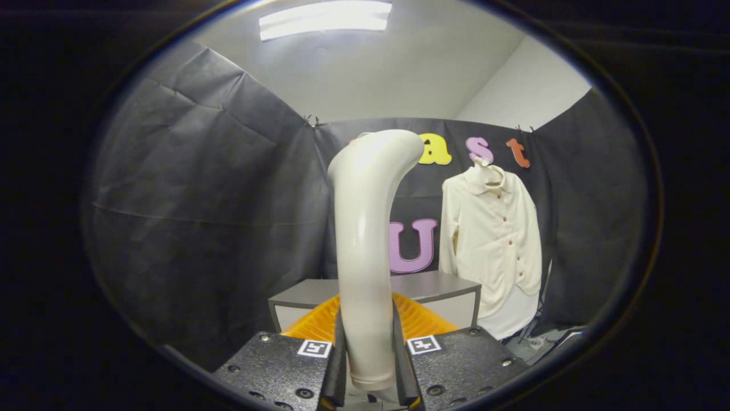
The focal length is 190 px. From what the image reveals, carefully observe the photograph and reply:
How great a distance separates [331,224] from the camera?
0.858 m

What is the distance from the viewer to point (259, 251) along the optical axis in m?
0.524

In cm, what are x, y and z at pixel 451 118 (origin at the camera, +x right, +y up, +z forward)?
(127.3, 167.4, 232.5)

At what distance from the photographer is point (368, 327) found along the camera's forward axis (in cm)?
8.9

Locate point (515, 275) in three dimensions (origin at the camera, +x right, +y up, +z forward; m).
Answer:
(0.527, -0.259, 0.479)

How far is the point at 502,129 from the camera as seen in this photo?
1.037m

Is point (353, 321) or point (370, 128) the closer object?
point (353, 321)

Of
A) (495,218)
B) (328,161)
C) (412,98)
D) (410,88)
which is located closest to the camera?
(495,218)

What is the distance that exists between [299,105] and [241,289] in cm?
235.8

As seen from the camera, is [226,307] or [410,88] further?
[410,88]

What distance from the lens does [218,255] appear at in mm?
380

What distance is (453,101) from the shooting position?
1.976 meters

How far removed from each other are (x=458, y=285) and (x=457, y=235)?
201mm

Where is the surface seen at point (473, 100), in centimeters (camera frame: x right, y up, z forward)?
(146.0, 180.5, 183.8)

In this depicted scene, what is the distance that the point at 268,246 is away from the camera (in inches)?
22.15

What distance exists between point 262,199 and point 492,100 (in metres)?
2.560

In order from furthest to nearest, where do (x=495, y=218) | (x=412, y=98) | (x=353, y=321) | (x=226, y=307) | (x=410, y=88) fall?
(x=412, y=98) > (x=410, y=88) > (x=495, y=218) > (x=226, y=307) > (x=353, y=321)

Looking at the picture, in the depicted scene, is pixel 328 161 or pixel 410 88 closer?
pixel 328 161

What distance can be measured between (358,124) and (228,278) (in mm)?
1115

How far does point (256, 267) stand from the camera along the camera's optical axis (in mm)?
494

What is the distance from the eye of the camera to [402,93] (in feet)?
6.171

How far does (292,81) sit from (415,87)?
1478 millimetres

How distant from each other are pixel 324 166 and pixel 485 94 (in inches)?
92.62
